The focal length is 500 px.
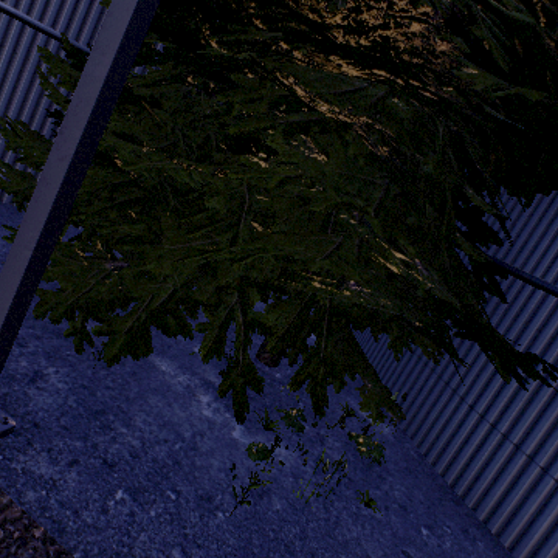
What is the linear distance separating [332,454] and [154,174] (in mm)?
3692

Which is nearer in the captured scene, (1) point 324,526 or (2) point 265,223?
(1) point 324,526

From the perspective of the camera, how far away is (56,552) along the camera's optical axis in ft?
9.47

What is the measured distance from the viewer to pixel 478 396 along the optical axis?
6729 mm

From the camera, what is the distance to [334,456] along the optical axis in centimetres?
580

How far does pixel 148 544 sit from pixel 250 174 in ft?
9.41

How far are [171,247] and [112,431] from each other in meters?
2.39

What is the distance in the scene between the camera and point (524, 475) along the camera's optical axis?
5.98m

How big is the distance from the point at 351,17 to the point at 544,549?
569 centimetres

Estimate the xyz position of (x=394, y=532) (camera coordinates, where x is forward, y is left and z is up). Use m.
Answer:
(5.02, -1.11, -2.46)

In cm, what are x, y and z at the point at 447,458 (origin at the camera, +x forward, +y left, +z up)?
(682, -220, -235)

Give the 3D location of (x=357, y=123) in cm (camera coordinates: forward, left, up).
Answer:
(325, -50, 103)

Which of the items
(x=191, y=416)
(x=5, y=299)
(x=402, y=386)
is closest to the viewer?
(x=5, y=299)

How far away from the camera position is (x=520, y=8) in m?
4.31

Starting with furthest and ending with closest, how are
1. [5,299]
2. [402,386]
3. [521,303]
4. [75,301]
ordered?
1. [402,386]
2. [521,303]
3. [75,301]
4. [5,299]

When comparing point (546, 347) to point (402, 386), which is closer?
point (546, 347)

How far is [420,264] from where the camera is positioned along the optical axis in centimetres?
428

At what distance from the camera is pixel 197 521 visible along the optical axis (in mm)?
3780

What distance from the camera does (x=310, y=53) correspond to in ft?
14.2

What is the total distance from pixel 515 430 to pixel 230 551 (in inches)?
160

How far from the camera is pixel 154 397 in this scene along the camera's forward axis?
4.99 m

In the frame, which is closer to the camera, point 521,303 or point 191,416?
point 191,416

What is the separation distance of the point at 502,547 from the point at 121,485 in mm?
4516
